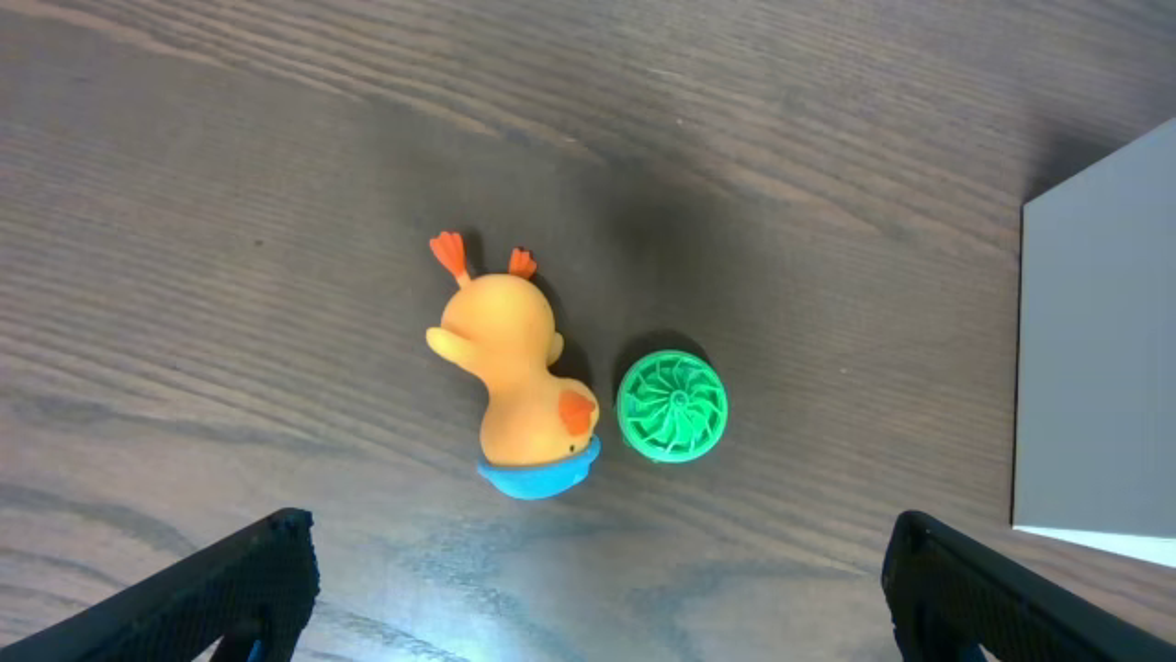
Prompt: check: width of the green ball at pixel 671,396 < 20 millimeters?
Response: no

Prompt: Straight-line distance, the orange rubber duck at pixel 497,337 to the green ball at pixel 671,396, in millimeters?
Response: 82 millimeters

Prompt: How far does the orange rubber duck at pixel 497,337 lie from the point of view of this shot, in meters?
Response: 0.256 meters

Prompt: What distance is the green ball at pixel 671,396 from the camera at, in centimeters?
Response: 27.0 centimeters

